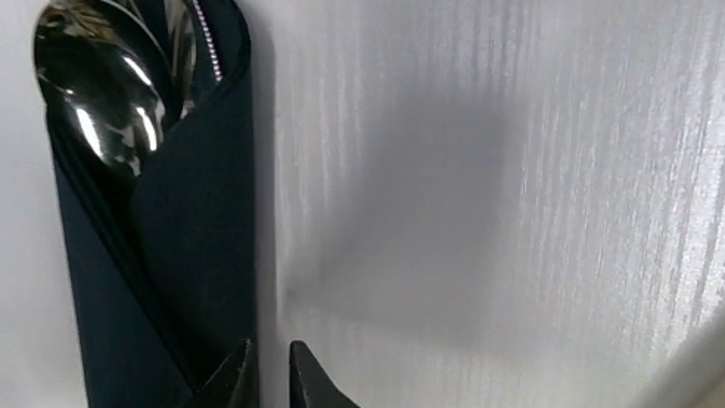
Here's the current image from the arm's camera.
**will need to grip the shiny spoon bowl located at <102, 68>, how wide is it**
around 4cm

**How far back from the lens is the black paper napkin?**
around 15cm

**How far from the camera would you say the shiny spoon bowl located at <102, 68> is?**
around 15cm

